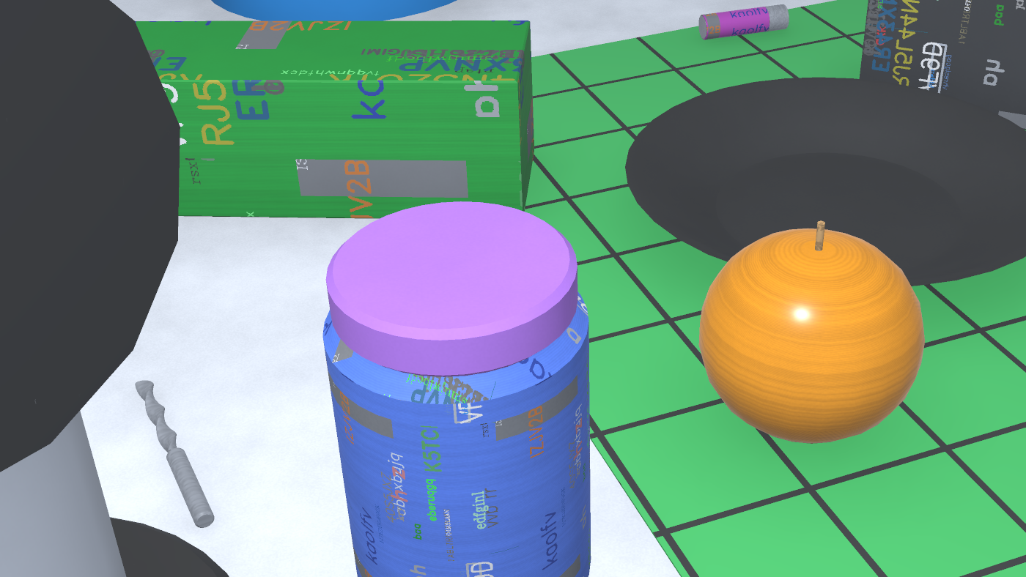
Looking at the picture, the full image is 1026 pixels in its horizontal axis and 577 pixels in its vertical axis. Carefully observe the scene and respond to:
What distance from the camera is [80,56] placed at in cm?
23.8

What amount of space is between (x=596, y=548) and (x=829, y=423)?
3.43 inches

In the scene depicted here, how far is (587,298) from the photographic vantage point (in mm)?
551

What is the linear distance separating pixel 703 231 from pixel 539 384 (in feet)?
0.79

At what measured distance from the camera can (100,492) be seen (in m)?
0.33

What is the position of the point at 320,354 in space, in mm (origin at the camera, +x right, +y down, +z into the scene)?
(-76, 26, 527)

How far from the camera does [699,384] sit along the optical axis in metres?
0.50

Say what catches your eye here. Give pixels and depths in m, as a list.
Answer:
- box (347, 114): 0.583 m
- plate (839, 172): 0.623 m

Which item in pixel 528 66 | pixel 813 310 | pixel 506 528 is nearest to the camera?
pixel 506 528

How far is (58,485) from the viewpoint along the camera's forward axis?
0.978 feet

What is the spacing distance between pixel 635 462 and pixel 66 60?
27.8 centimetres

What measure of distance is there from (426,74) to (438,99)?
0.01 m

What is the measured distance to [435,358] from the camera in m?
0.34

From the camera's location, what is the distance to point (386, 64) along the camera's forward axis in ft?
1.92

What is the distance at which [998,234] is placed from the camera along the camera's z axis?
558 mm

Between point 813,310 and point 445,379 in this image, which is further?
point 813,310

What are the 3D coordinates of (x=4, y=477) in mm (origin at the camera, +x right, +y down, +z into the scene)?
(-106, 40, 280)

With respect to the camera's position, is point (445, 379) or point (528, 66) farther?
point (528, 66)
